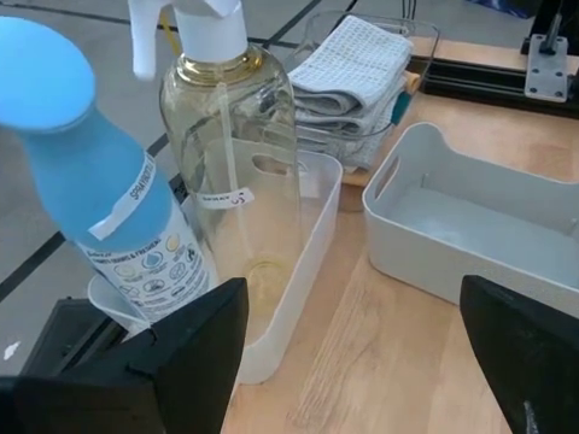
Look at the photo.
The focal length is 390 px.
[INFO] point [513, 369] depth from viewpoint: 8 cm.
[INFO] point [421, 380] depth from viewpoint: 29 cm.
[INFO] point [446, 168] depth from viewpoint: 39 cm.
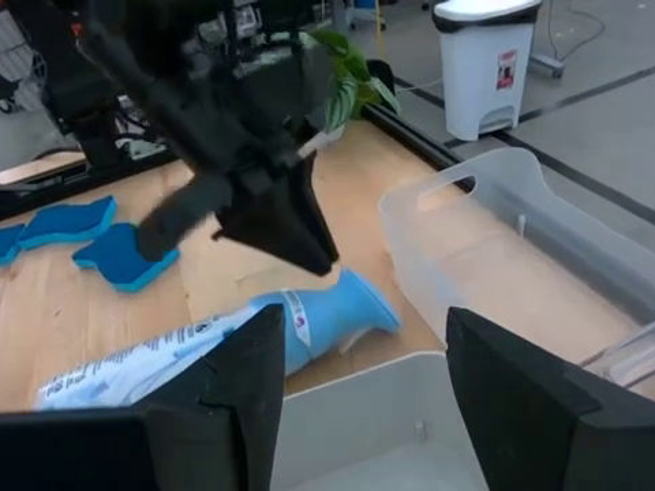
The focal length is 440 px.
[INFO] point [614, 268] depth from viewpoint: 32 cm.
[INFO] point [188, 186] depth from viewpoint: 22 cm.
[INFO] point [407, 137] depth from viewpoint: 56 cm.
